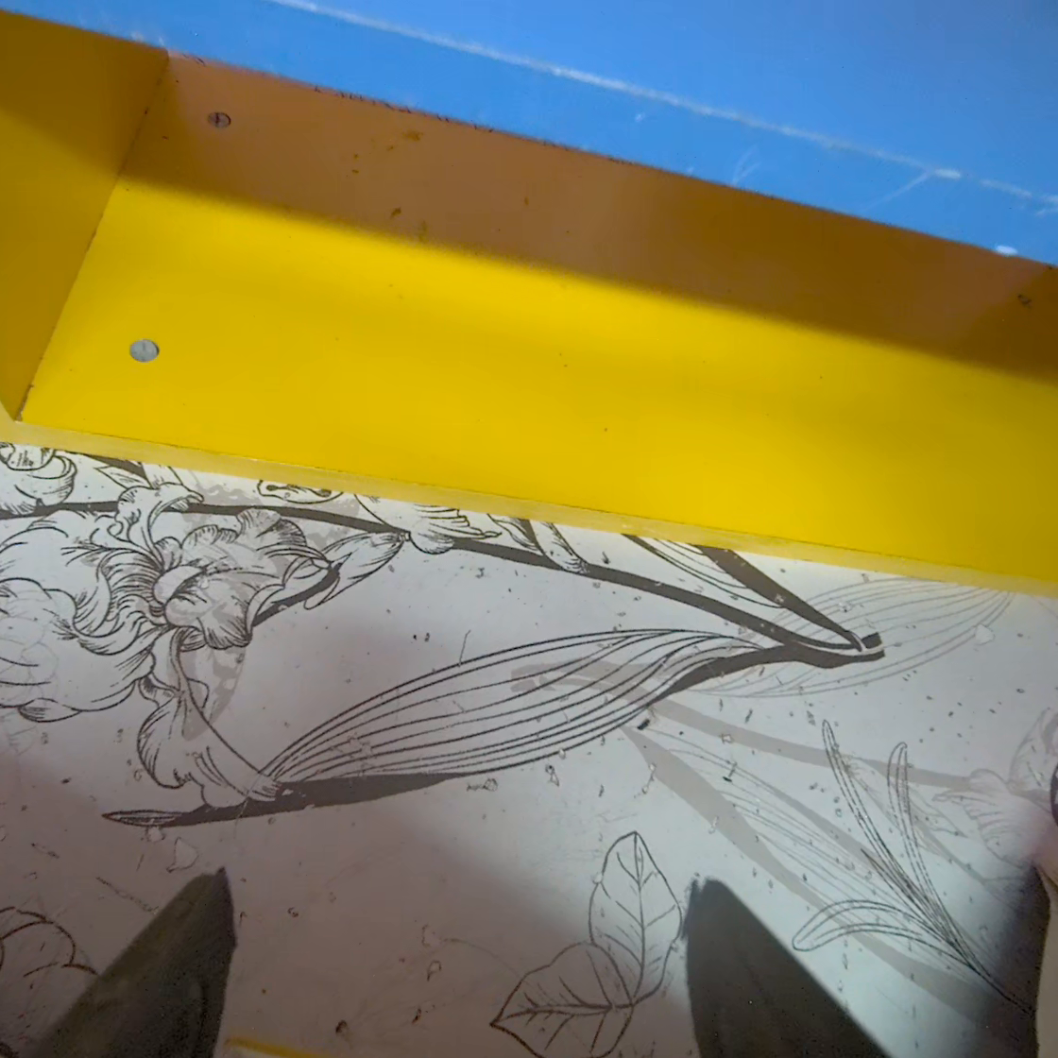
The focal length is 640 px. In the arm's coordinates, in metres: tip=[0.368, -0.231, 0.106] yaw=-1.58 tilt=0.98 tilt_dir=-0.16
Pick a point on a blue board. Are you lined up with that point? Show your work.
Blue board: pixel (979, 124)
Where the gripper would land if lowered vertically: (376, 923)
Error right in the image ≈ 0.104 m
Error up in the image ≈ 0.137 m
Image right, in the arm's axes = (cos(yaw), sin(yaw)) = (cos(-1.58), sin(-1.58)) = (-0.009, -1.000)
Image up, in the arm's axes = (-sin(yaw), cos(yaw)) = (1.000, -0.009)
Move = error right · image right + error up · image up = 0.104 · (-0.009, -1.000) + 0.137 · (1.000, -0.009) = (0.136, -0.105) m
Goal = tip + move = (0.368, -0.231) + (0.136, -0.105) = (0.504, -0.336) m
Distance to move = √(0.136² + (-0.105)²) = 0.172 m
Lined up (within 0.02 m)? 0.172 ≥ 0.02, so no
